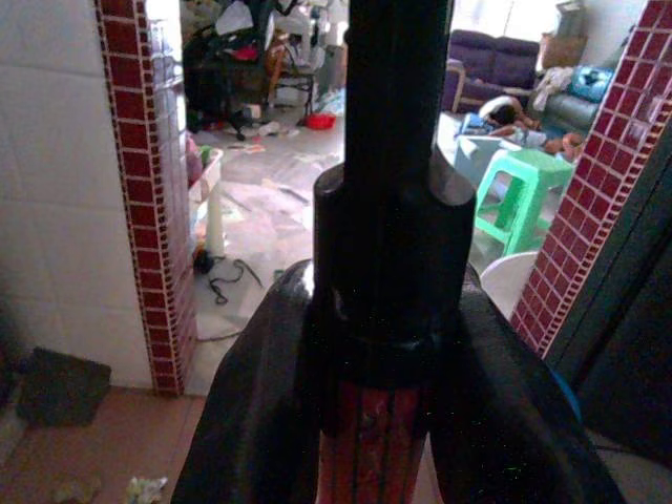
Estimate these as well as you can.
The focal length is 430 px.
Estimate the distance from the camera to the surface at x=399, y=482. about 8.4 centimeters
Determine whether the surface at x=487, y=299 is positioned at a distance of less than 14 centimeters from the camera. yep
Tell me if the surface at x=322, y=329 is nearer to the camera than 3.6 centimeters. nope
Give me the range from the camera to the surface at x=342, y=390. about 7.1 centimeters
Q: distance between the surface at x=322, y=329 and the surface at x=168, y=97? about 82.0 centimeters
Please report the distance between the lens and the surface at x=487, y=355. about 6.3 centimeters
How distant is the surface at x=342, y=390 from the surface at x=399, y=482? about 2.9 centimeters
